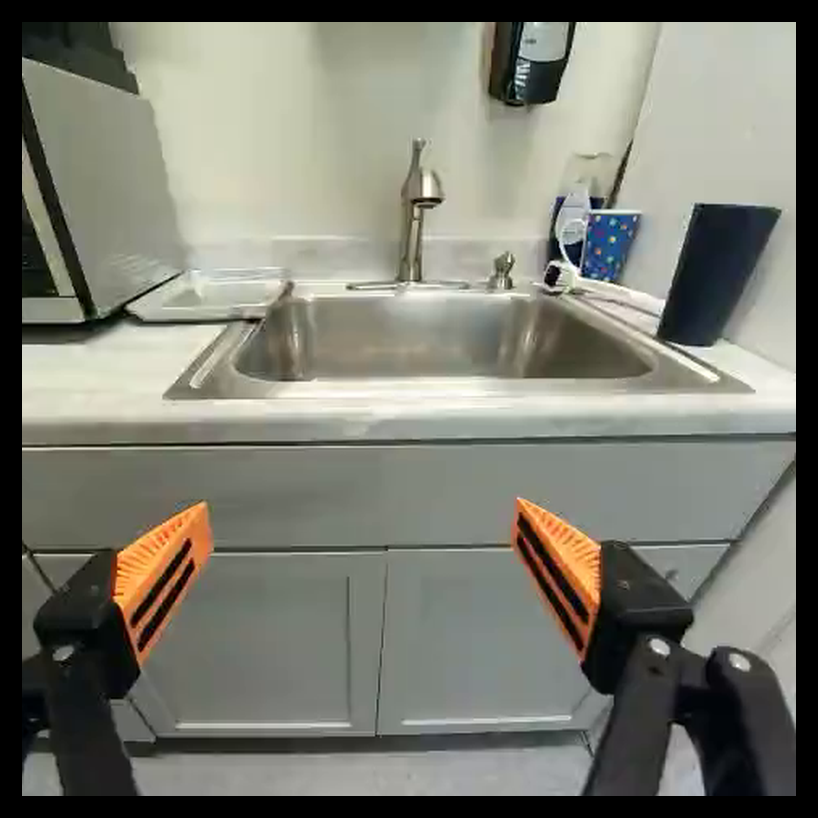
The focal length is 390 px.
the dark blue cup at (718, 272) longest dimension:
16.6 cm
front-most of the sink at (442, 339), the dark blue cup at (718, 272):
the dark blue cup
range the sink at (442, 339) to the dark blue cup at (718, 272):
43.5 cm
